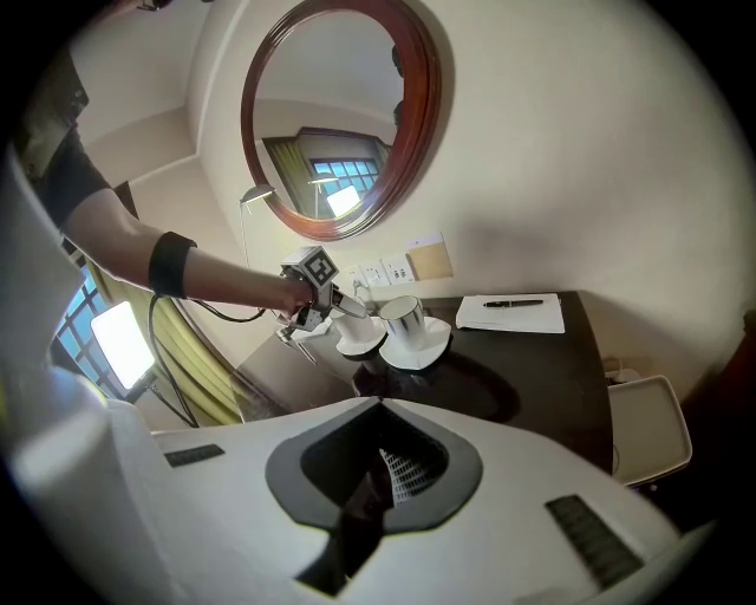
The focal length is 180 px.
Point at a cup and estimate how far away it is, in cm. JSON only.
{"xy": [403, 318], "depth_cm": 29.4}
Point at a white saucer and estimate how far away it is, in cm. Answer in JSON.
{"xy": [395, 353], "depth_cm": 36.4}
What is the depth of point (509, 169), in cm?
23.3
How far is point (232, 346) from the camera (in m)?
1.074
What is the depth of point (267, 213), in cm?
71.8
